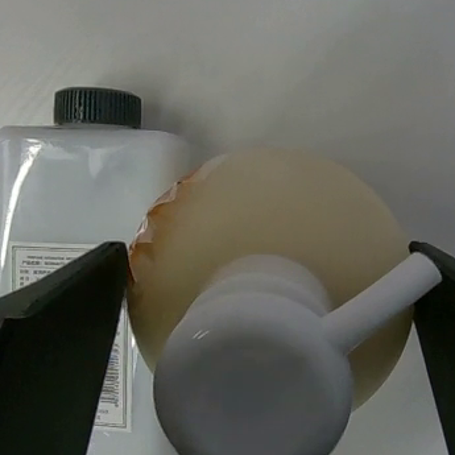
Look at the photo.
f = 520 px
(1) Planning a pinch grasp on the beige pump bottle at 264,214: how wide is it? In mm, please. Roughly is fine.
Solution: 70mm
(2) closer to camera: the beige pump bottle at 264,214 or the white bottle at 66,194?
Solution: The beige pump bottle
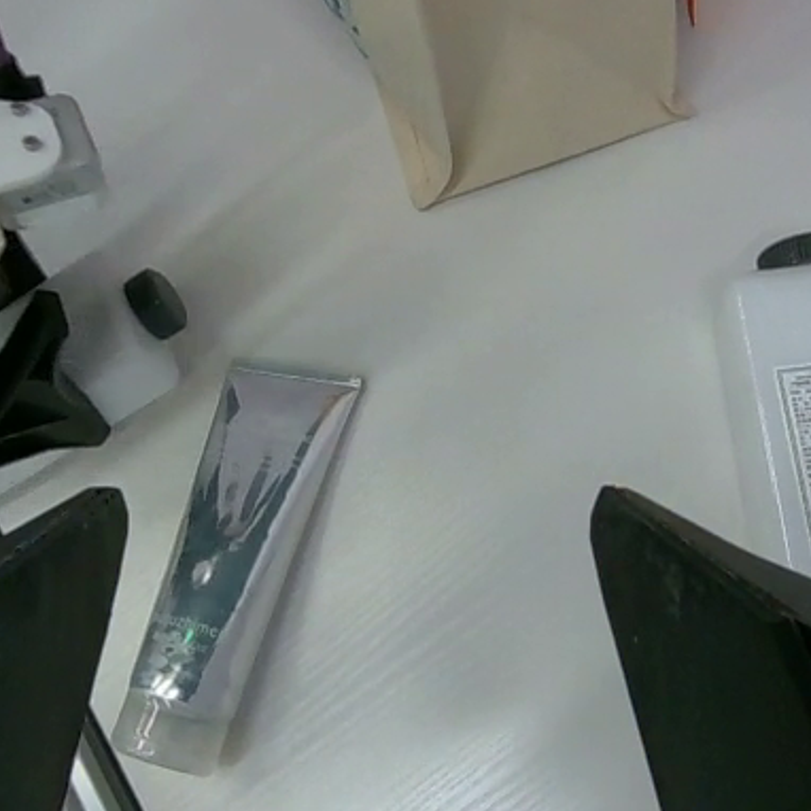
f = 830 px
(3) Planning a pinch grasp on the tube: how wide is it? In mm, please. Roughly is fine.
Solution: 56mm
